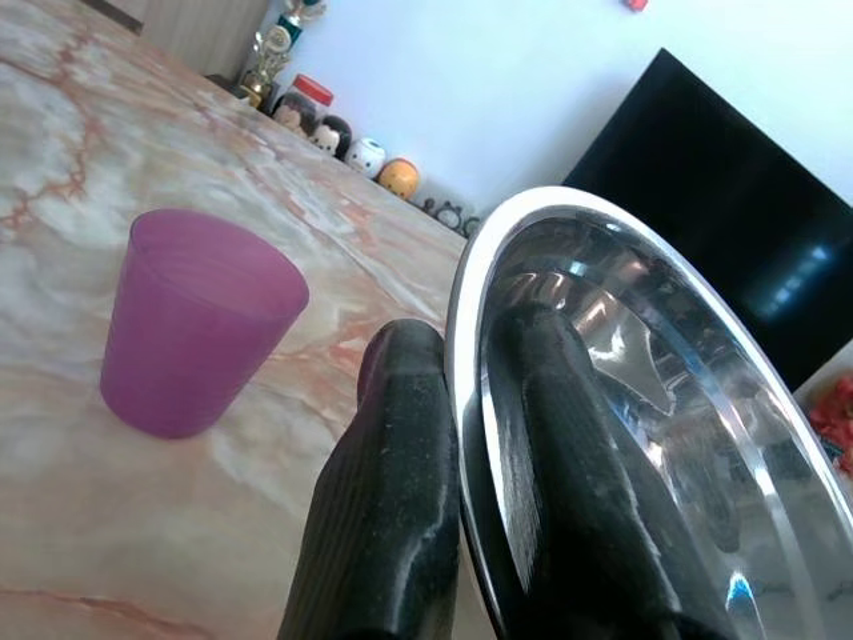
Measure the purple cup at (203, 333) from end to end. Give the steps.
True size: about 10.0 cm
Opposite edges: (179, 437), (229, 222)
Size in pixels = sqrt((229 - 179)^2 + (437 - 222)^2) = 221 px
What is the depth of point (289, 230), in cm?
49.7
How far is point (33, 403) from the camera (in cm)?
21.9
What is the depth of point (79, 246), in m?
0.31
